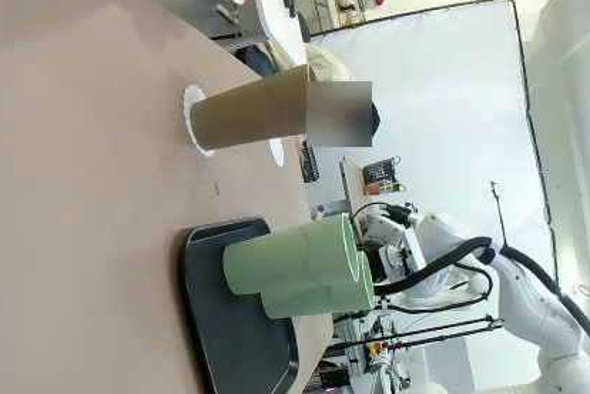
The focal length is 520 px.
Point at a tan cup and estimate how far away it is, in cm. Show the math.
Location: (265, 109)
Endpoints: (247, 84), (265, 139)
Size in the image = √((265 - 247)² + (139 - 84)²) = 58 px
Real size ≈ 7.1 cm
Depth = focal length · real size / size in the image = 520 · 7.1 / 58 = 63.7 cm
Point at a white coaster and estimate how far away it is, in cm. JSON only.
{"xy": [193, 94], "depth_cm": 61.8}
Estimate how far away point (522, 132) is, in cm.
359.2
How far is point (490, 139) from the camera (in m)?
3.595
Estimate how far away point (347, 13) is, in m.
4.313
